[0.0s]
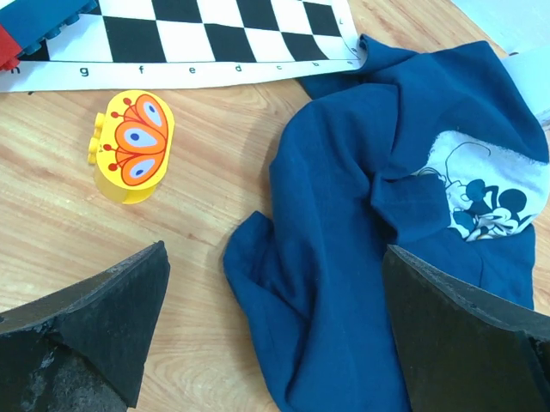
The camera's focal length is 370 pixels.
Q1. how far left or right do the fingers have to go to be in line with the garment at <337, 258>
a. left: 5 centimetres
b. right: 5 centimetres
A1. b. right: 5 centimetres

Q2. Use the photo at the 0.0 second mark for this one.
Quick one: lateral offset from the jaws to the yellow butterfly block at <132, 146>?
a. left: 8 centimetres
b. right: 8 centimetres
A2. a. left: 8 centimetres

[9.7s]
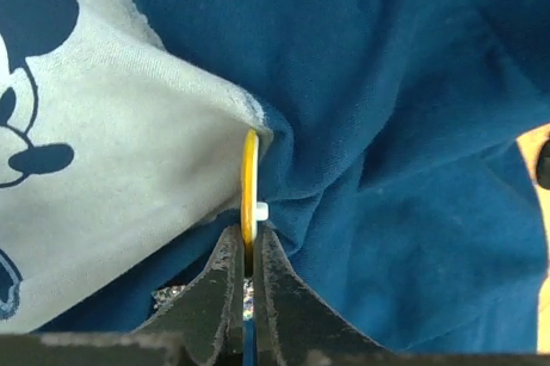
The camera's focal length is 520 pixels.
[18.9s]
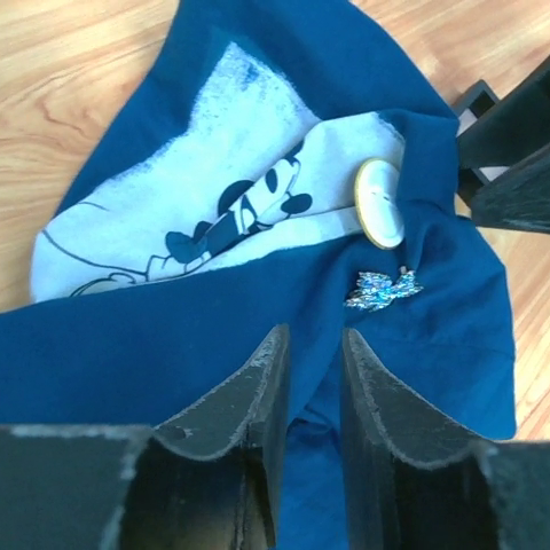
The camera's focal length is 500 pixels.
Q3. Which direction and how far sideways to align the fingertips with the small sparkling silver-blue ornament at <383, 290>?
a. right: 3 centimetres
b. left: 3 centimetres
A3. a. right: 3 centimetres

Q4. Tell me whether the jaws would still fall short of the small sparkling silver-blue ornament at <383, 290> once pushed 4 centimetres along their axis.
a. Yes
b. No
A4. a. Yes

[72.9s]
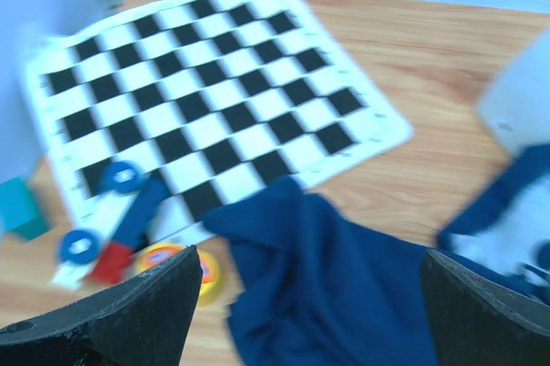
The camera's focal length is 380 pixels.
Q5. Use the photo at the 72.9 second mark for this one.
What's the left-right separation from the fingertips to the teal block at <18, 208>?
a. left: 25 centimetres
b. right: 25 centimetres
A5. a. left: 25 centimetres

